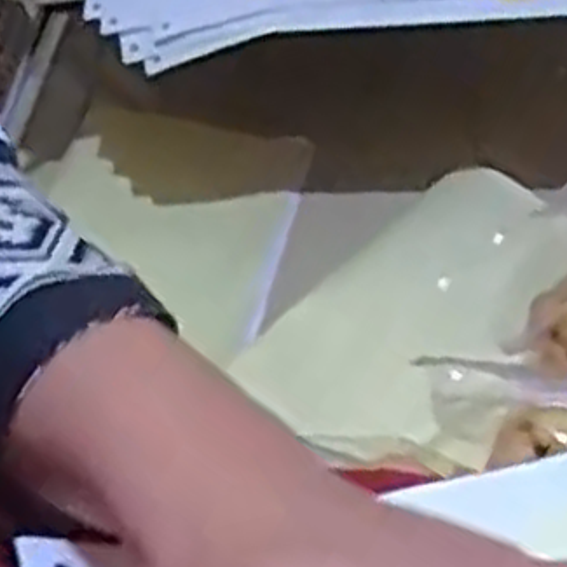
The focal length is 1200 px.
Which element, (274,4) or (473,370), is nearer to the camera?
(473,370)

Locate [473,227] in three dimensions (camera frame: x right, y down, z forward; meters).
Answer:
(0.164, -0.048, 1.030)

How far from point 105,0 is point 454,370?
45.7 centimetres

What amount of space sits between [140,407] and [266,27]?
0.662m

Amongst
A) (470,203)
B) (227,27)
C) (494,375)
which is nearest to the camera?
(494,375)

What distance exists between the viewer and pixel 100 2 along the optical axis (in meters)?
0.948

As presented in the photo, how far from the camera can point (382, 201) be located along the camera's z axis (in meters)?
1.088

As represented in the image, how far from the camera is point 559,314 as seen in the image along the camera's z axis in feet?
2.308

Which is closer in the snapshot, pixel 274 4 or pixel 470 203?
pixel 274 4

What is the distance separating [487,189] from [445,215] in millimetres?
43

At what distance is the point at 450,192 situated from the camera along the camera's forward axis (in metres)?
1.052

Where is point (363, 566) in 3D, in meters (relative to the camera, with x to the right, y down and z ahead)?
(0.016, 0.055, 0.234)

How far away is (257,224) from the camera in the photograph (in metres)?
1.125

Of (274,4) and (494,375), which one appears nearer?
(494,375)

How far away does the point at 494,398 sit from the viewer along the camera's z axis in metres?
0.669

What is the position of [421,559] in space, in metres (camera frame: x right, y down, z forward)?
(0.027, 0.053, 0.231)

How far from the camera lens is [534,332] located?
70.4 cm

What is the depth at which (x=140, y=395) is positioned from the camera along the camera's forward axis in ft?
0.983

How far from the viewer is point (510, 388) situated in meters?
0.657

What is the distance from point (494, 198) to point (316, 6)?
238 millimetres

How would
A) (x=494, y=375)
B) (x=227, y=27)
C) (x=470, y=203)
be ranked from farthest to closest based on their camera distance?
(x=470, y=203) > (x=227, y=27) > (x=494, y=375)

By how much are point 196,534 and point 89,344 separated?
73 mm

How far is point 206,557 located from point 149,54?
0.727m
